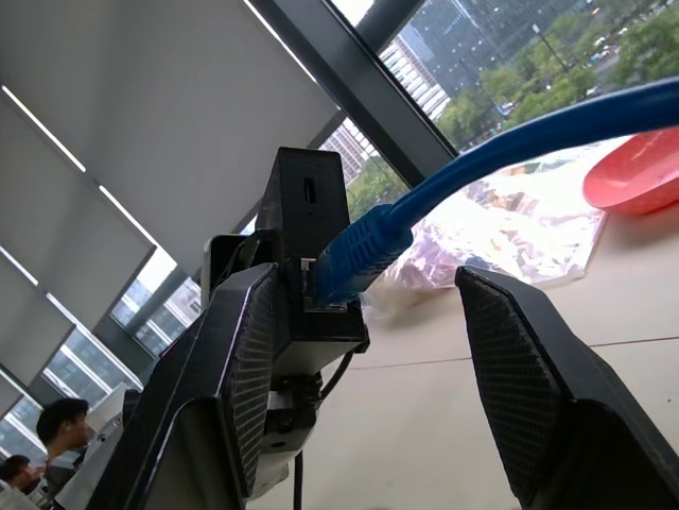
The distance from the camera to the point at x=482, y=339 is 3.4 inches.
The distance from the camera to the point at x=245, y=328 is 2.8 inches.
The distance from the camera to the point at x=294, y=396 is 6.0 inches.
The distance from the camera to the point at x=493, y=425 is 3.2 inches.
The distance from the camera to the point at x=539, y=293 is 3.1 inches.
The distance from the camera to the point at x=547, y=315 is 2.8 inches.
